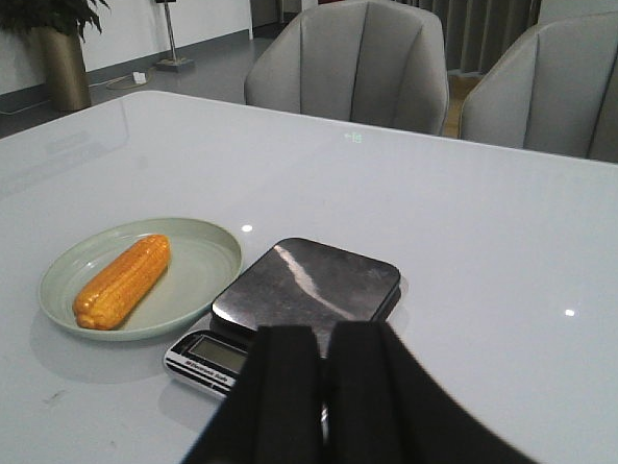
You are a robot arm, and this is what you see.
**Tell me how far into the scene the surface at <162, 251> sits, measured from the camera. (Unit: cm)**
Roughly 53.0 centimetres.

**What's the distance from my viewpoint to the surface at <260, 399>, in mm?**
That's 85 millimetres.

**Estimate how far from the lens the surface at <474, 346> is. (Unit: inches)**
Around 17.9 inches.

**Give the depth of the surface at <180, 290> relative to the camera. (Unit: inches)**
Its depth is about 20.6 inches.

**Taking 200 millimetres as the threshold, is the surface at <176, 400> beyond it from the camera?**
Yep.

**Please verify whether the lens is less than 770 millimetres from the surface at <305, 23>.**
Nope.

